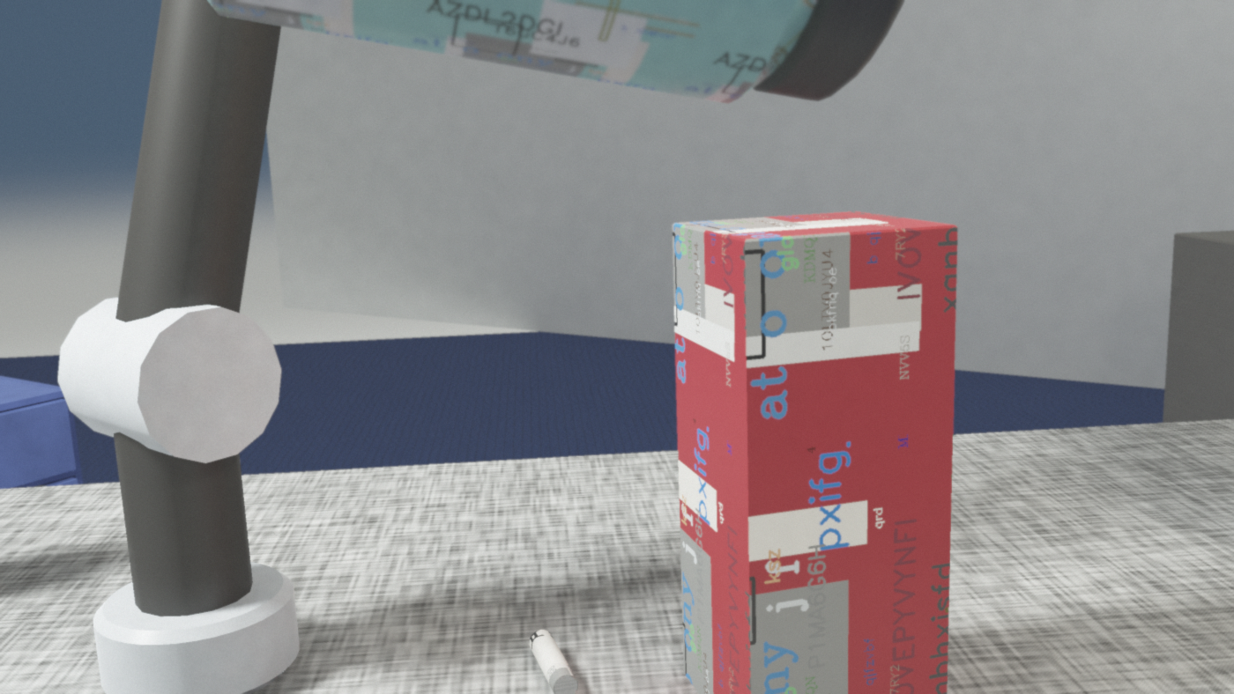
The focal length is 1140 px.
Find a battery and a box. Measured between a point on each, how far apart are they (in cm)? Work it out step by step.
Battery: pixel (553, 663), depth ≈ 46.2 cm
Box: pixel (815, 452), depth ≈ 38.7 cm
Gap in the image plane ≈ 13.2 cm
Depth gap = 46.2 - 38.7 = 7.5 cm
Straight-line distance = sqrt(gap in the image plane^2 + depth gap^2) = sqrt(13.2^2 + 7.5^2) = 15.2 cm
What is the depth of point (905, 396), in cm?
39.3
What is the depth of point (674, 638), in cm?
50.3
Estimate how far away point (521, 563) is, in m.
0.595
